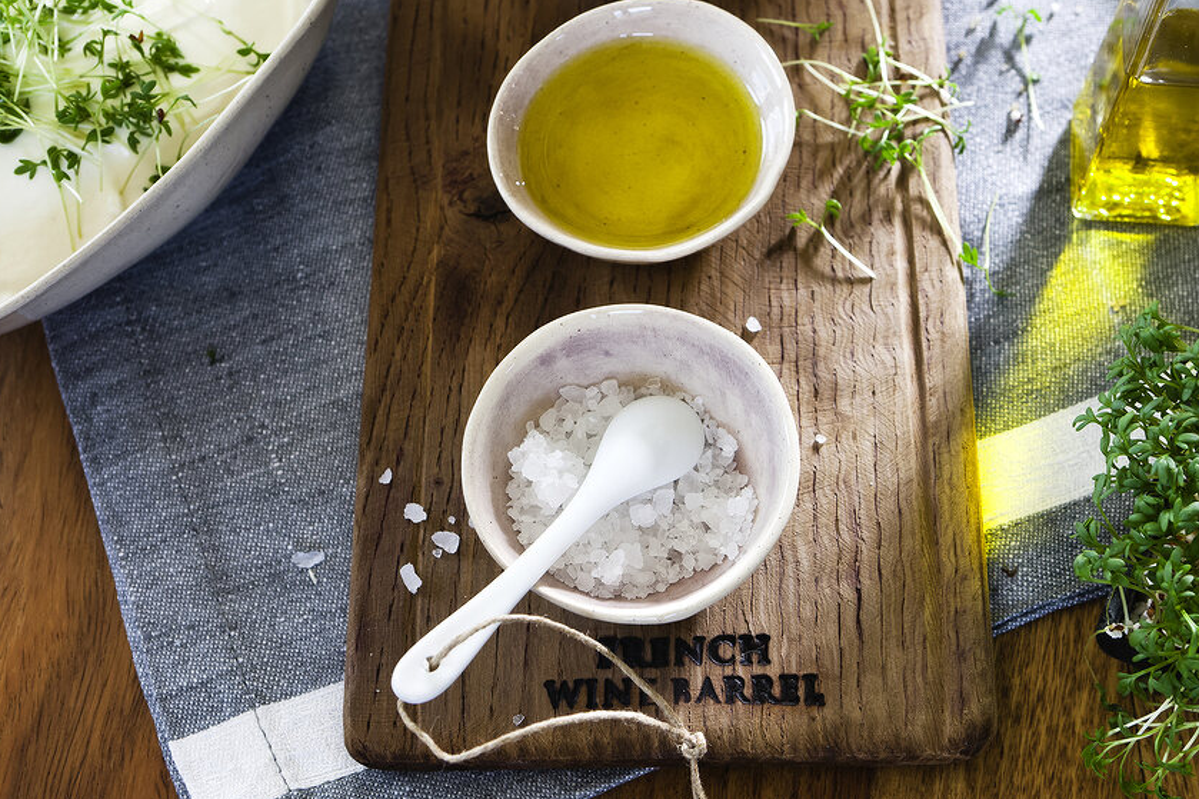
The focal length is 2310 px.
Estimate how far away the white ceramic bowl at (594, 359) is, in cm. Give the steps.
Endpoints: (459, 463), (799, 463)
Actual size: about 9.3 cm
Apparent size = 799 - 459 = 340 px
Distance from the camera = focal length * actual size / apparent size = 2310 * 9.3 / 340 = 63.2 cm
